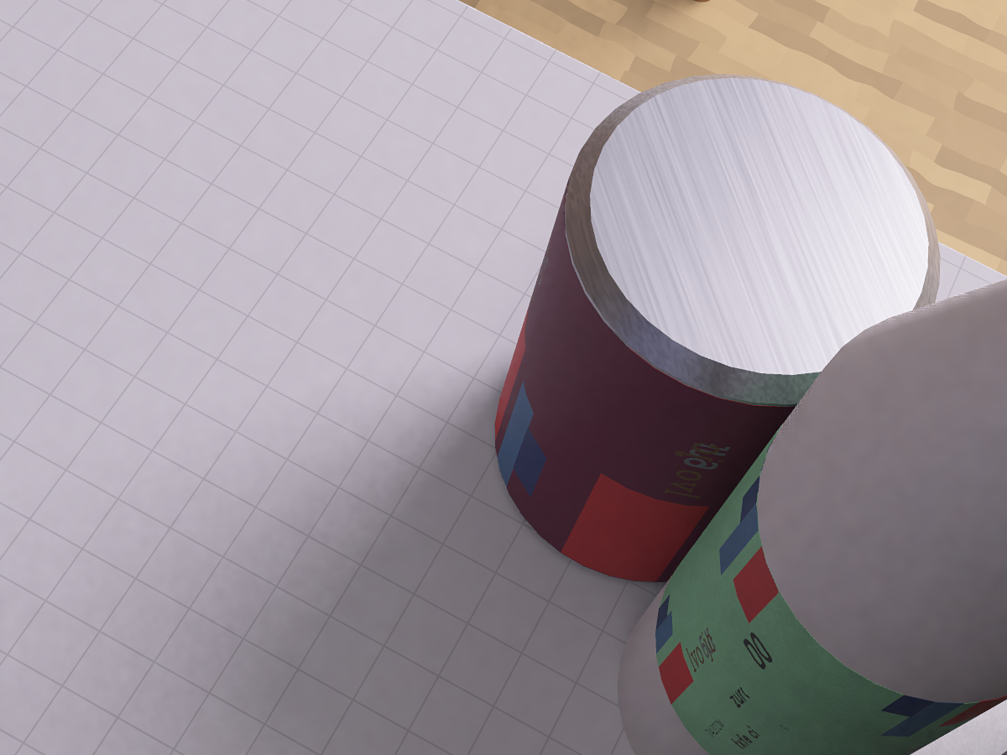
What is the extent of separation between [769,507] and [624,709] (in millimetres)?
116

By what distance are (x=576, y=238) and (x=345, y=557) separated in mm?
117

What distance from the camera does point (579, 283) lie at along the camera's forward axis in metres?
0.278

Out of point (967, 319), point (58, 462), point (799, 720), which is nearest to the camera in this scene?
point (967, 319)

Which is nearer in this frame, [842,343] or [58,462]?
[842,343]

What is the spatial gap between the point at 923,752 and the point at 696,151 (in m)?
0.162

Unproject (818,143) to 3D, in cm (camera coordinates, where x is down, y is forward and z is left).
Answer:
(-4.6, 29.3, -6.2)

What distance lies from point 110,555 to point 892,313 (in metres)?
0.188

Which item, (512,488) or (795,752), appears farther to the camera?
(512,488)

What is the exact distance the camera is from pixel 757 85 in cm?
29.8

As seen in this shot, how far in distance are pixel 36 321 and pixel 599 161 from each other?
0.165 meters

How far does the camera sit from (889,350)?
222mm

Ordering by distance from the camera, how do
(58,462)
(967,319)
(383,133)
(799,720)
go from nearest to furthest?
(967,319) → (799,720) → (58,462) → (383,133)

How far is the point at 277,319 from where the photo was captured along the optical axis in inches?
15.11

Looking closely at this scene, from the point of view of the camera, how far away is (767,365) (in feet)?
0.884

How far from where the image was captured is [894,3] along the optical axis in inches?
51.01

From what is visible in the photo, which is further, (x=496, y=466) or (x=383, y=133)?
(x=383, y=133)

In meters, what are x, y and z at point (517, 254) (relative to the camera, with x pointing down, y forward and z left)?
(-0.033, 0.402, -0.004)

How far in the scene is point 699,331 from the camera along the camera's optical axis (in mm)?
271

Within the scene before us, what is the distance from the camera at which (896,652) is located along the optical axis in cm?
22.8

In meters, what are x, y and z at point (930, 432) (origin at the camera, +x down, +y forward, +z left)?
(0.008, 0.206, -0.059)

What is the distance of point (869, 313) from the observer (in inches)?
10.92

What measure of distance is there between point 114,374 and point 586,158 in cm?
14.6
